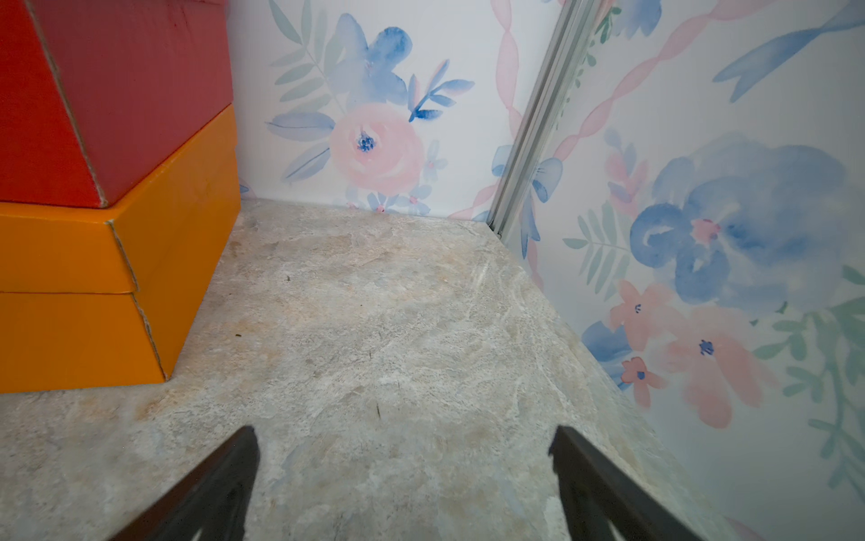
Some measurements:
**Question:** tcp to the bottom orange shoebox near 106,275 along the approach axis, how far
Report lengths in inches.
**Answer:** 2.8

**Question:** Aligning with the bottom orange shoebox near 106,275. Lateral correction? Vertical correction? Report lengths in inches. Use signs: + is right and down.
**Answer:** [-6.1, -0.7]

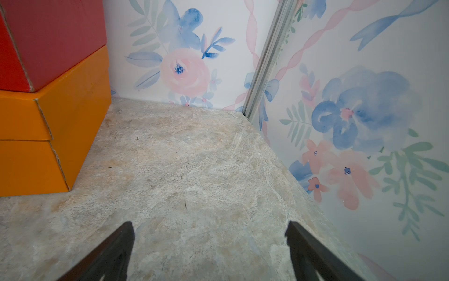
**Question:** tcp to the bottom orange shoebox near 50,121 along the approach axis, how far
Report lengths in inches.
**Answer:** 3.1

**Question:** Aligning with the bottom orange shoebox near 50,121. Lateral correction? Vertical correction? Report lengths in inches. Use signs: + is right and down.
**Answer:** [-6.3, -1.4]

